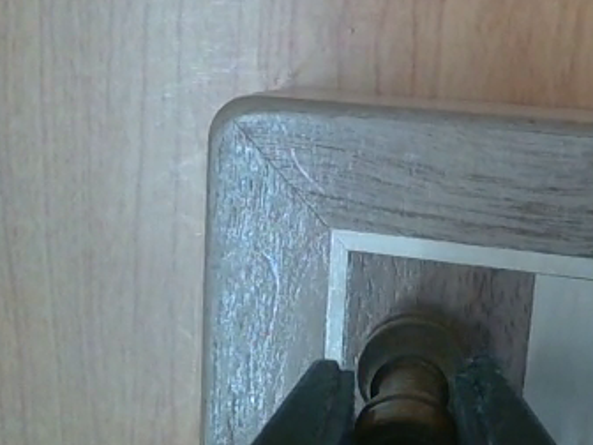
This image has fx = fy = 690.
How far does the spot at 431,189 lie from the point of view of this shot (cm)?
10.7
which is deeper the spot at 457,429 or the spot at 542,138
spot at 542,138
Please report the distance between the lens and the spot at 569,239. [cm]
10.2
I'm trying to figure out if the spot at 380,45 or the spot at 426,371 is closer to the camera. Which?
spot at 426,371
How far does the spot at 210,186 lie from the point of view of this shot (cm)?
11.9
